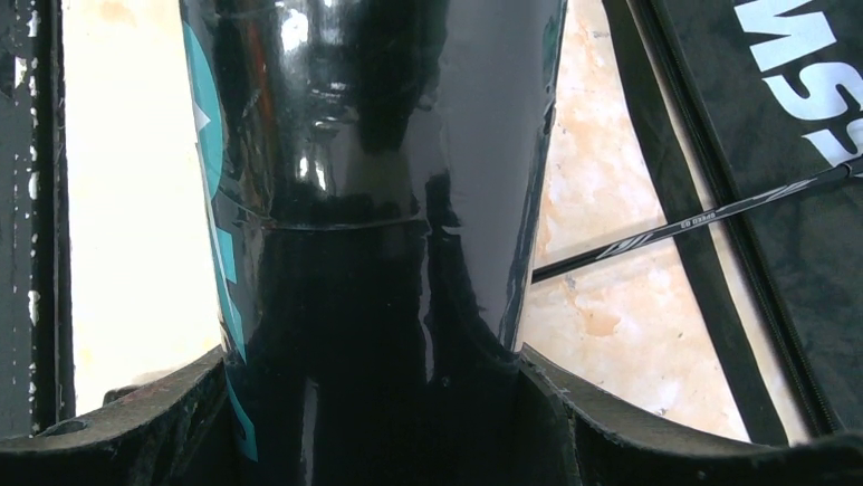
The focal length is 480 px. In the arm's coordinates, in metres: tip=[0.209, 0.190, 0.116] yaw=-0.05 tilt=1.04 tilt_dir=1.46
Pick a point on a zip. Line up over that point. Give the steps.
Zip: at (766, 293)
Where the gripper would land: (377, 338)
Gap right in the image: about 0.228 m
Gap up in the image: about 0.029 m
Image right, in the arm's axes = (cos(yaw), sin(yaw)) = (cos(-0.05), sin(-0.05)) = (0.999, -0.050)
Image up, in the arm's axes = (-sin(yaw), cos(yaw)) = (0.050, 0.999)
Move = gap right * image right + gap up * image up = 0.228 * (0.999, -0.050) + 0.029 * (0.050, 0.999) = (0.229, 0.018) m
Goal = tip + move = (0.209, 0.190) + (0.229, 0.018) = (0.438, 0.208) m
Distance to move = sqrt(0.229^2 + 0.018^2) = 0.230 m
Lined up before the move (within 0.02 m)? 0.230 >= 0.02, so no
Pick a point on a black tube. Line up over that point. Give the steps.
Black tube: at (374, 103)
Where the gripper would land: (377, 338)
Gap right in the image: about -0.007 m
Gap up in the image: about 0.026 m
Image right, in the arm's axes = (cos(yaw), sin(yaw)) = (cos(-0.05), sin(-0.05)) = (0.999, -0.050)
Image up, in the arm's axes = (-sin(yaw), cos(yaw)) = (0.050, 0.999)
Move = gap right * image right + gap up * image up = -0.007 * (0.999, -0.050) + 0.026 * (0.050, 0.999) = (-0.006, 0.026) m
Goal = tip + move = (0.209, 0.190) + (-0.006, 0.026) = (0.203, 0.216) m
Distance to move = sqrt((-0.006)^2 + 0.026^2) = 0.027 m
Lined up before the move (within 0.02 m)? 0.027 >= 0.02, so no
